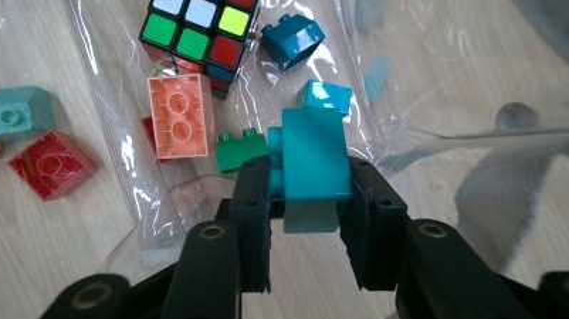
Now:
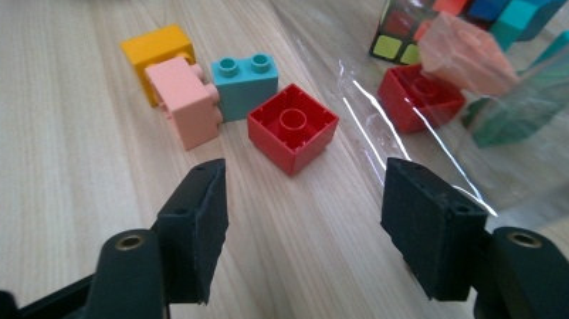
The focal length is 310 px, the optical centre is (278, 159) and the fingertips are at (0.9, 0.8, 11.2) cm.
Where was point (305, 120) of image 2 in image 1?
[60, 165]
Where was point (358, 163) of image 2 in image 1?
[122, 184]
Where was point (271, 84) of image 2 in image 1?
[29, 132]
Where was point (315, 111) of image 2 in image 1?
[69, 158]
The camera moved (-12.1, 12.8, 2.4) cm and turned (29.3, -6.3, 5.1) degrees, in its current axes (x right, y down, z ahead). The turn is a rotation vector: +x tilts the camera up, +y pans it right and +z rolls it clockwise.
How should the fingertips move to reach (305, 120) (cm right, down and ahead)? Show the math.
Same point in image 1: (60, 165)
Lens distortion: small
Without the rotation = (60, 165) rotated by (-29.3, 6.3, -5.1) degrees = (86, 355)
Parallax in y = 355 - 120 = 235 px
Pixels from centre = 355 - 159 = 196 px
Depth = (focal length · move down - pixels from centre · move ahead) / parallax = (310 · 12.8 - 196 · 2.4) / 235 = (3968 - 470.4) / 235 = 3497.6 / 235 = 14.9 cm
Right of the camera = (x - centre x) · depth / focal length = (305 - 278) · 14.9 / 310 = 1.3 cm
Down from the camera = (y - centre y) · depth / focal length = (120 - 159) · 14.9 / 310 = -1.9 cm
Offset = (right, down, depth) - fingertips = (1.3, -1.9, 14.9) - (0.9, 0.8, 11.2) = (0.4, -2.7, 3.7) cm
Between the fingers? no
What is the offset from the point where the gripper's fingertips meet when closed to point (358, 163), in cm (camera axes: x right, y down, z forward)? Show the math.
Same point in image 1: (122, 184)
Lens distortion: small
Without the rotation = (122, 184) rotated by (-29.3, 6.3, -5.1) degrees = (147, 377)
Parallax in y = 377 - 163 = 214 px
Pixels from centre = 377 - 159 = 218 px
Depth = (focal length · move down - pixels from centre · move ahead) / parallax = (310 · 12.8 - 218 · 2.4) / 214 = (3968 - 523.2) / 214 = 3444.8 / 214 = 16.1 cm
Right of the camera = (x - centre x) · depth / focal length = (358 - 278) · 16.1 / 310 = 4.2 cm
Down from the camera = (y - centre y) · depth / focal length = (163 - 159) · 16.1 / 310 = 0.2 cm
Offset = (right, down, depth) - fingertips = (4.2, 0.2, 16.1) - (0.9, 0.8, 11.2) = (3.3, -0.6, 4.9) cm
Between the fingers? no
